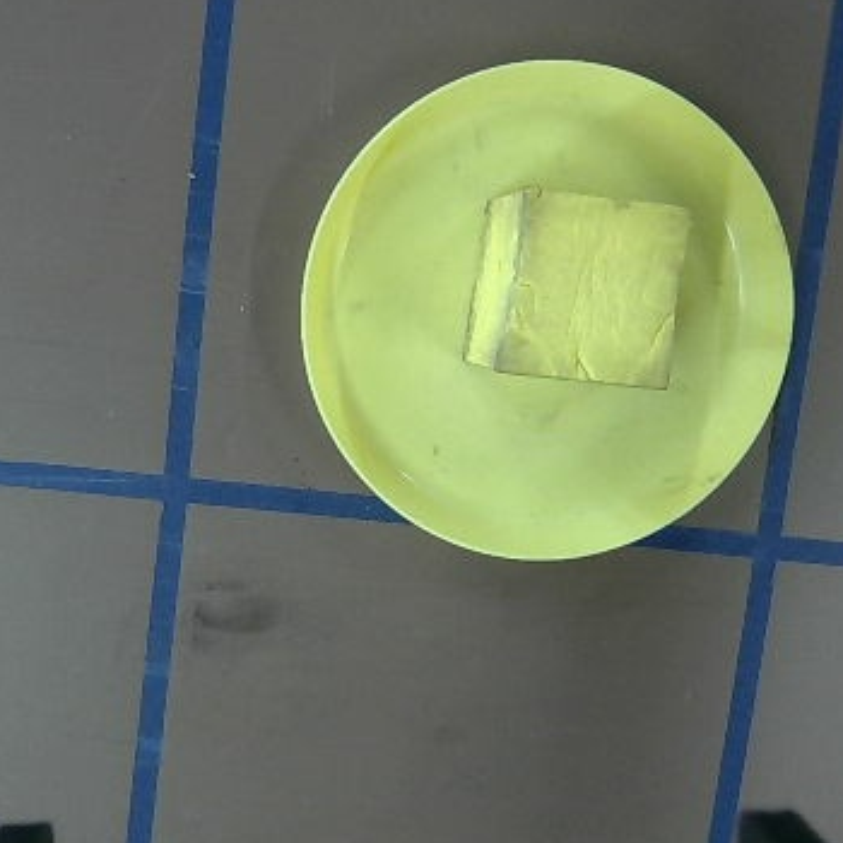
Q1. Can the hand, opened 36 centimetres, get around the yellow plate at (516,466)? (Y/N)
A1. Y.

